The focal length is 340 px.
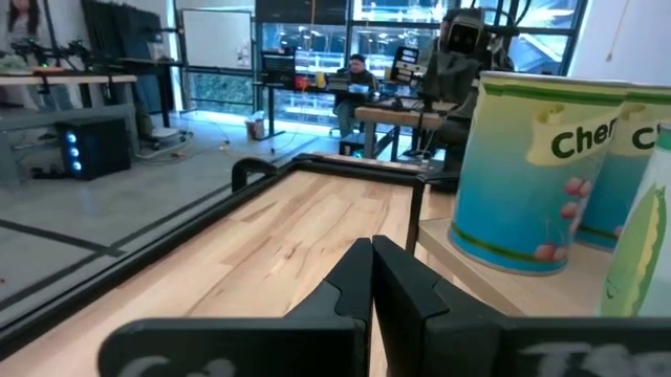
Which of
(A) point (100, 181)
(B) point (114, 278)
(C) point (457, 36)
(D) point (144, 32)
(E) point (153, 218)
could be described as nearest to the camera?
(B) point (114, 278)

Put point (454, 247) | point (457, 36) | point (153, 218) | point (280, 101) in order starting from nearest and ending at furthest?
point (454, 247) → point (457, 36) → point (153, 218) → point (280, 101)

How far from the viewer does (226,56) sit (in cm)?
506.9

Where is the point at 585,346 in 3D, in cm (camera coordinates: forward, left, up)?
(3.6, -2.6, -1.6)

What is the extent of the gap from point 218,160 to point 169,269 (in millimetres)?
3605

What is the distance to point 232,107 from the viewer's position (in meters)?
5.333

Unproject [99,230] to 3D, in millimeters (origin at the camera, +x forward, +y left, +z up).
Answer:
(2208, 1573, -254)

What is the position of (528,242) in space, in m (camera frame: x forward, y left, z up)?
(0.172, -0.097, -0.026)

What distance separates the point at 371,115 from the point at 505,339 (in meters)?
2.158

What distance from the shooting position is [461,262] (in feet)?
0.616

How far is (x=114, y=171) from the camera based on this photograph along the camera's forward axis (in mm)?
3225

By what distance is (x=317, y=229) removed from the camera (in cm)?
53.9

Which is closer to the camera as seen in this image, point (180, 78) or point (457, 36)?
point (457, 36)

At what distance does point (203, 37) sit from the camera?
5.051 metres

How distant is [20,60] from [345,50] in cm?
345.1

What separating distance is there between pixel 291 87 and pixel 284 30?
2.841ft

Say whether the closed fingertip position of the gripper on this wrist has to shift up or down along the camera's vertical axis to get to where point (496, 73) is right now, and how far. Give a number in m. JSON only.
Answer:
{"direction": "up", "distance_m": 0.077}

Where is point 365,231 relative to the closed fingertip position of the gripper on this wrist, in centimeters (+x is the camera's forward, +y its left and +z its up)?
(43.2, -3.2, -4.4)

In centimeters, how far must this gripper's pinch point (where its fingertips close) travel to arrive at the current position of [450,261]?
10.5

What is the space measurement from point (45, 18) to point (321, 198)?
3908 mm

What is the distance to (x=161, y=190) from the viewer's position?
2929mm

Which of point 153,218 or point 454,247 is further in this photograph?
point 153,218

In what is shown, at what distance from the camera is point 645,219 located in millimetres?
116

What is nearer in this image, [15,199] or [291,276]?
[291,276]

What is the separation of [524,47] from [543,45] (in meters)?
0.236

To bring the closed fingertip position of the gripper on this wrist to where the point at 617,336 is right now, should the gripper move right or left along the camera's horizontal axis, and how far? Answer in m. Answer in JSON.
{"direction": "right", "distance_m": 0.019}

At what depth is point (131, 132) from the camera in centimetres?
347.2
